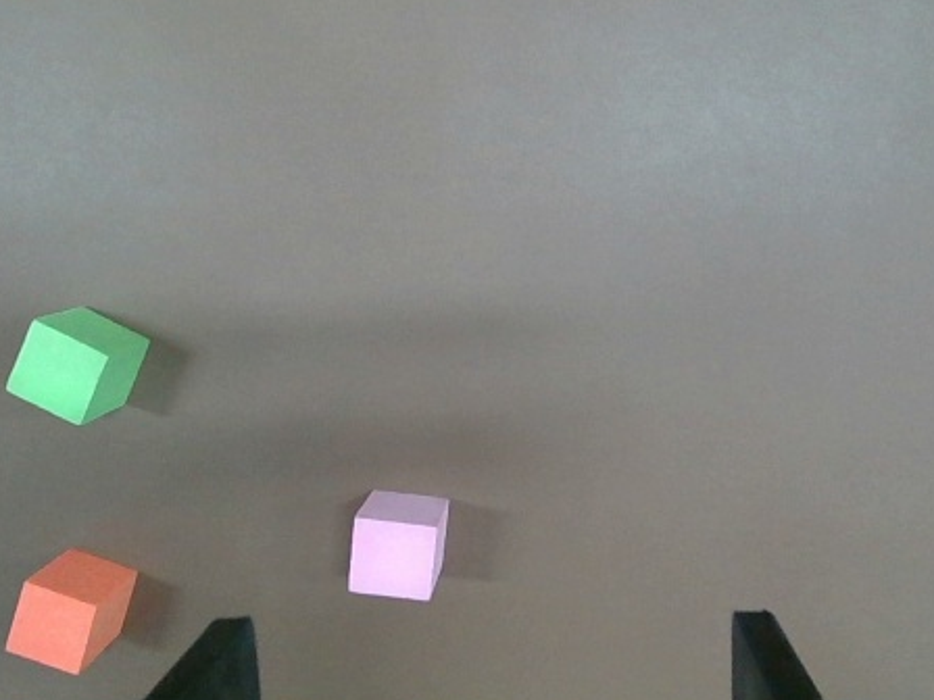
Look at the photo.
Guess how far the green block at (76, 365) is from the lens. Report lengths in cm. 58.9 centimetres.
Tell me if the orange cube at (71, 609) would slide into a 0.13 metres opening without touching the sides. Yep
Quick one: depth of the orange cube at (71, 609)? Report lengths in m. It's 0.624 metres away.
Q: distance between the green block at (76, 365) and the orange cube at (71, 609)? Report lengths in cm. They're about 19.7 centimetres apart.
